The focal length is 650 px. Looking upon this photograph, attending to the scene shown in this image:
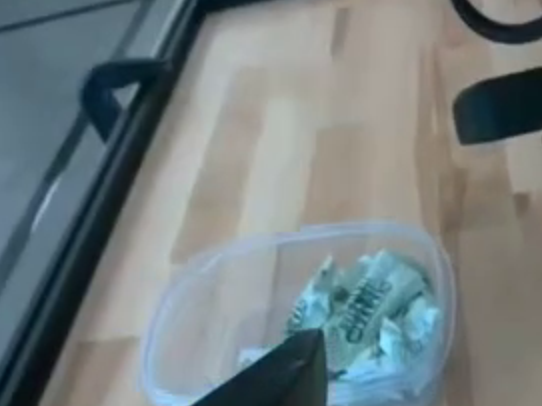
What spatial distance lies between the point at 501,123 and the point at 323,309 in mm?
118

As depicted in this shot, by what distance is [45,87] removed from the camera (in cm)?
286.1

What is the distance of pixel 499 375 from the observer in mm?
285

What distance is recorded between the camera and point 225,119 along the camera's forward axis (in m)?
0.530

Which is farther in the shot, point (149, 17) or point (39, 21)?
point (39, 21)

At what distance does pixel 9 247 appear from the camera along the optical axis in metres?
2.119

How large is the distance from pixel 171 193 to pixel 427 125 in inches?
7.38

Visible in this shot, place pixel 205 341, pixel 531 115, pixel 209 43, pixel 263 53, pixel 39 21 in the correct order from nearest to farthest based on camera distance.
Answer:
pixel 531 115, pixel 205 341, pixel 263 53, pixel 209 43, pixel 39 21

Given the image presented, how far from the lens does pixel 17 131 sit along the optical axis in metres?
2.661

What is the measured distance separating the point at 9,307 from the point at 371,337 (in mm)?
1793

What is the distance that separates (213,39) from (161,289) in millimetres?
304

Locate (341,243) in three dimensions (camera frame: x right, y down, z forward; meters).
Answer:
(0.043, 0.024, 0.386)

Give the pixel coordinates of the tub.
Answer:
(297, 331)

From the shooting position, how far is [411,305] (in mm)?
292

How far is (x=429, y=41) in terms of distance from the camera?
1.678ft

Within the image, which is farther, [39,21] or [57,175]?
[39,21]

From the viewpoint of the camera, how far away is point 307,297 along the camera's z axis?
30.9 cm

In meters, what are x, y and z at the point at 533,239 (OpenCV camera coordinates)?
(0.142, 0.019, 0.334)
